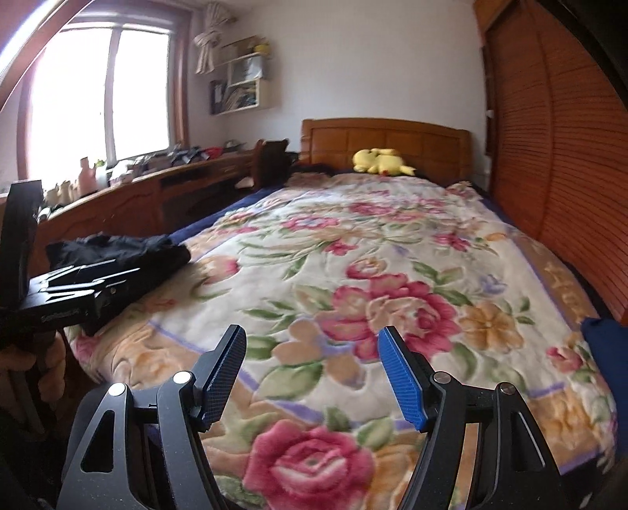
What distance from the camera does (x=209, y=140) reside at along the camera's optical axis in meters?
1.937

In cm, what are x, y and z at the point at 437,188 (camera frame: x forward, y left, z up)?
(131.3, -76.5, 49.0)

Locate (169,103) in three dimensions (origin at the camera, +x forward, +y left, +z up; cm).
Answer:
(139.3, 111.5, 131.1)

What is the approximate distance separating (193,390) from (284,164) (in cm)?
175.5

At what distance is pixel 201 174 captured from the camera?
146.2 cm

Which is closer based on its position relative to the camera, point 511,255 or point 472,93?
point 511,255

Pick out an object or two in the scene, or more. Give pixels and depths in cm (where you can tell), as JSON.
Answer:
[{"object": "dark blue cloth", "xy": [605, 341]}, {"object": "black garment", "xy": [118, 251]}, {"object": "long wooden desk", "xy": [137, 200], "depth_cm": 100.1}]

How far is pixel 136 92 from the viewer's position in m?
1.126

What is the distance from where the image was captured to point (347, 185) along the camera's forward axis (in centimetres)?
144.3

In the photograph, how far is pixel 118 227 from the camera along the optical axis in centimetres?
90.9

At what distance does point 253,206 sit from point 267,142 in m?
0.509

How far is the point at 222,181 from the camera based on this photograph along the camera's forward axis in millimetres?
1651

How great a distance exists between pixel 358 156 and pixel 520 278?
141.1 centimetres

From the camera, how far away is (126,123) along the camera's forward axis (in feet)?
3.832

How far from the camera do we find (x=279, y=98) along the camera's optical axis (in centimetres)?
174.5

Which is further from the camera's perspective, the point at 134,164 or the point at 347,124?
the point at 347,124

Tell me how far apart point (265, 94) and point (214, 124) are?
57.1 cm

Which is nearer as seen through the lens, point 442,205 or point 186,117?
point 442,205
